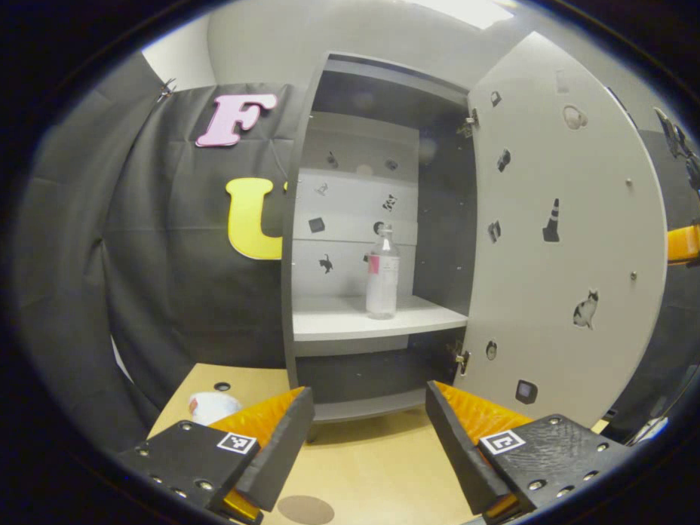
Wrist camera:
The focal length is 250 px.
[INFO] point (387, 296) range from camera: 487 millimetres
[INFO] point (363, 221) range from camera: 684 millimetres
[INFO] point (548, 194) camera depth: 266 millimetres
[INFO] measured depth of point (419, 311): 535 millimetres
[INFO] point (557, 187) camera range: 246 millimetres
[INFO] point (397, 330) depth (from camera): 413 millimetres
